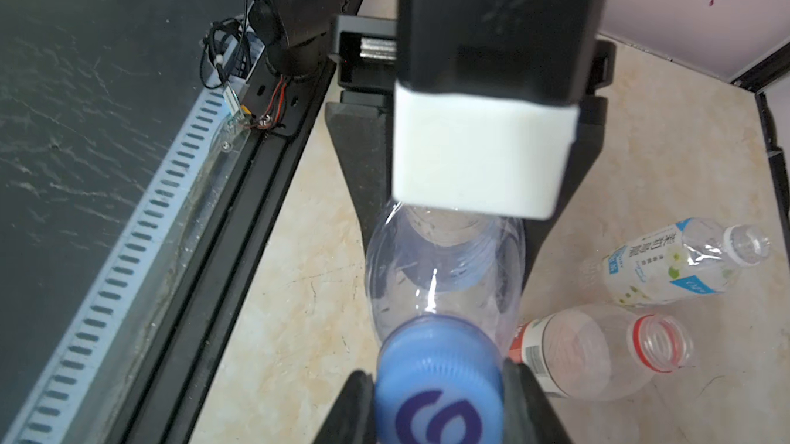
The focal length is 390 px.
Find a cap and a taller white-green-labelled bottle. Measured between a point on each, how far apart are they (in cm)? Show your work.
Cap: at (439, 386), depth ≈ 8.4 cm
Taller white-green-labelled bottle: at (681, 262), depth ≈ 33.7 cm
Offset across the image ≈ 21.3 cm
Depth offset = 33.7 − 8.4 = 25.3 cm
Total distance = √(offset across the image² + depth offset²) = √(21.3² + 25.3²) = 33.1 cm
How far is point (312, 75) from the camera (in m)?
0.494
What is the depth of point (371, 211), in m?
0.147
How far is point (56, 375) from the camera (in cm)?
33.5
